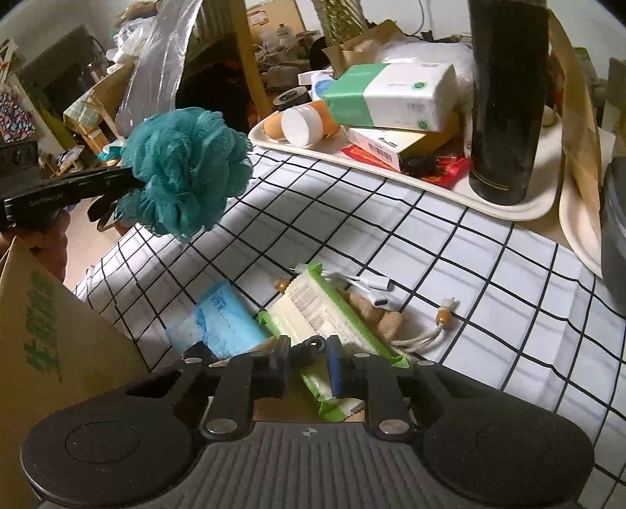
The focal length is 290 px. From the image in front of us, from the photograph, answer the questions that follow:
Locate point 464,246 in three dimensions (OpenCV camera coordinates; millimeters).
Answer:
(129, -21, 219)

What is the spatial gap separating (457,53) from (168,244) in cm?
46.1

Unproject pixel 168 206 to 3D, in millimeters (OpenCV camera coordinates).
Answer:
(-101, -47, 190)

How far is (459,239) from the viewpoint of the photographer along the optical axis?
0.225 m

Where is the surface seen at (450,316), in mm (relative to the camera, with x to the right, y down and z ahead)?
(97, 30, 185)

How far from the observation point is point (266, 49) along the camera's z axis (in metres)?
0.924

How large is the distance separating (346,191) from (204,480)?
0.292 metres

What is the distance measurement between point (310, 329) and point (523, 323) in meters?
0.153

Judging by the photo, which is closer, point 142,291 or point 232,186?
point 232,186

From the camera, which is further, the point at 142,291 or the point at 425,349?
the point at 142,291

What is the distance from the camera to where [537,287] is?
17.6cm

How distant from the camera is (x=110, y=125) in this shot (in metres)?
0.815

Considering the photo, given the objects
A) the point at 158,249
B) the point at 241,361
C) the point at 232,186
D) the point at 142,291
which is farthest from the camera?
the point at 158,249

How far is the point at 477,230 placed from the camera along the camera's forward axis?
8.81 inches

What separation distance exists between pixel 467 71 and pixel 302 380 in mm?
366

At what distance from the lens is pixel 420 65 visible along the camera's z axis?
0.246m

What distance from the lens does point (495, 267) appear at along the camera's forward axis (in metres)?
0.199

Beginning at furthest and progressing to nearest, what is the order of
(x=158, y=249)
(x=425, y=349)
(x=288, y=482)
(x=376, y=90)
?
(x=158, y=249), (x=376, y=90), (x=425, y=349), (x=288, y=482)

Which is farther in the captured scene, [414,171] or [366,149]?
[366,149]

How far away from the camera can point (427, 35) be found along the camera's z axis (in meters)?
0.475

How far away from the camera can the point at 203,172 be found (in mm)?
188

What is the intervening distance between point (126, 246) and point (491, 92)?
1.563ft

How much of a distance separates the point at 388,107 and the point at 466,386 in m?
0.274
